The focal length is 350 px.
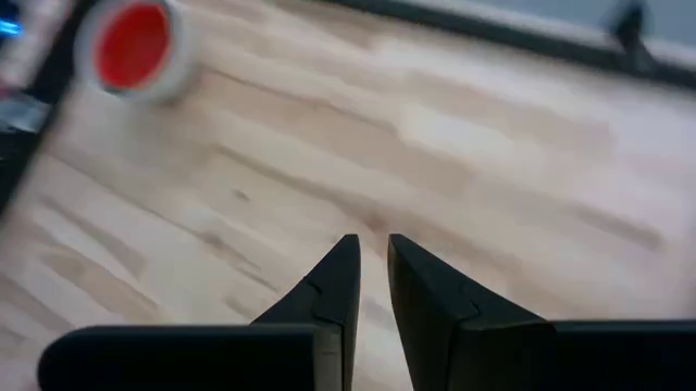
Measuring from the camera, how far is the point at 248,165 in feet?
1.53

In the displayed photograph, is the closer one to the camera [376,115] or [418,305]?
[418,305]

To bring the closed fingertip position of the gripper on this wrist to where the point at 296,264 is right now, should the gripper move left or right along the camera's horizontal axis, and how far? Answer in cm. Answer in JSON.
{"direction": "left", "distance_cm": 7.0}

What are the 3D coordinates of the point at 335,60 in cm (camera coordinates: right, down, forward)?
(-1.4, -17.4, 46.4)

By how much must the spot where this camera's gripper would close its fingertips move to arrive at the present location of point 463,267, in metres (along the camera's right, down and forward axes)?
(0.115, 0.061, 0.268)

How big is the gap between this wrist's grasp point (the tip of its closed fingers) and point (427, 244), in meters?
0.29

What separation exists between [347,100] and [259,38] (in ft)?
0.56

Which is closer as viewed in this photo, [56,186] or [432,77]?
[432,77]

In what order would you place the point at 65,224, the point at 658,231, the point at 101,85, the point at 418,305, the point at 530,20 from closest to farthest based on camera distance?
the point at 418,305, the point at 658,231, the point at 530,20, the point at 101,85, the point at 65,224

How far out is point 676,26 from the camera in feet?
1.23

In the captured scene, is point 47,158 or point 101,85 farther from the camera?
point 47,158

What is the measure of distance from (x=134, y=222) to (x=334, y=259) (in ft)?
1.64

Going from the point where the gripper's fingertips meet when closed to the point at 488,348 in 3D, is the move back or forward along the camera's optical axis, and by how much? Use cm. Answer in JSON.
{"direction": "back", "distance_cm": 6.2}

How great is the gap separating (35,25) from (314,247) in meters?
0.66

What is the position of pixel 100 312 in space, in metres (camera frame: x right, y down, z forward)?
(-0.333, 0.162, 0.475)

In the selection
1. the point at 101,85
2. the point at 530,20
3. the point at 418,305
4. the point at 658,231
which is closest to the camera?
the point at 418,305

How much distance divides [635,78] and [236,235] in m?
0.49

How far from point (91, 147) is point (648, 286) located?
72.7cm

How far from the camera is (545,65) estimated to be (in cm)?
39.8

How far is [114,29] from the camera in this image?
485mm

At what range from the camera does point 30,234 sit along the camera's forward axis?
1.750 feet

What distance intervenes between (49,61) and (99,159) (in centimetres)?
20.8

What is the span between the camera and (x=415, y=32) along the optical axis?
1.457ft

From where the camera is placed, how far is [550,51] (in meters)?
0.40

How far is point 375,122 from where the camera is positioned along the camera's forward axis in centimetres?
43.4

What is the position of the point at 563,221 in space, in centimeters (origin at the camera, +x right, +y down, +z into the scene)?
(22.5, 2.9, 36.4)

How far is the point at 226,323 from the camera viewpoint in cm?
42.7
